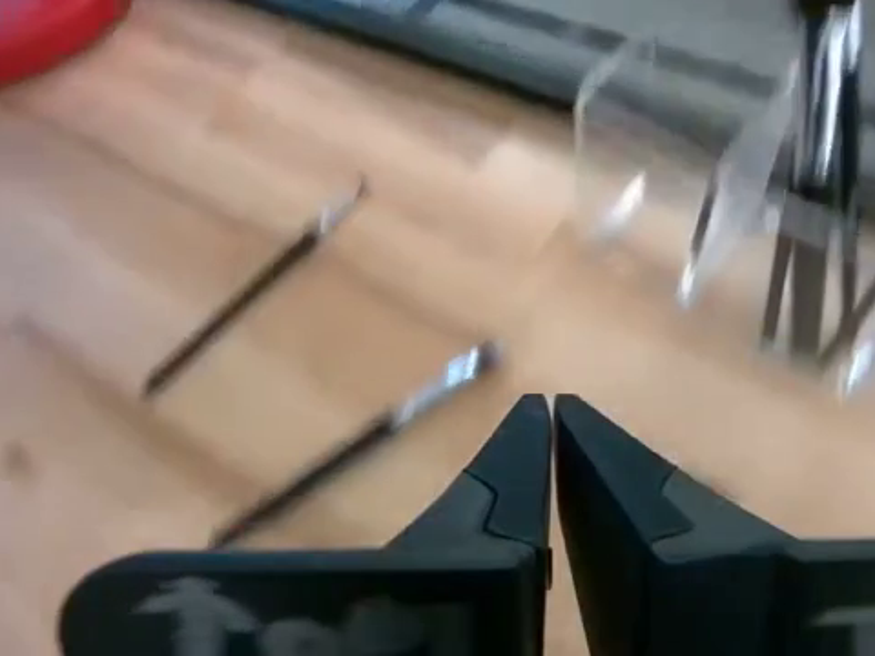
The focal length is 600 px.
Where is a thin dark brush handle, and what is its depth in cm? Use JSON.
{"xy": [197, 343], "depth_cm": 26.8}
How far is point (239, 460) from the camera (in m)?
0.238
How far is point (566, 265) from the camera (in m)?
0.268
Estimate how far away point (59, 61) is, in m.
0.386
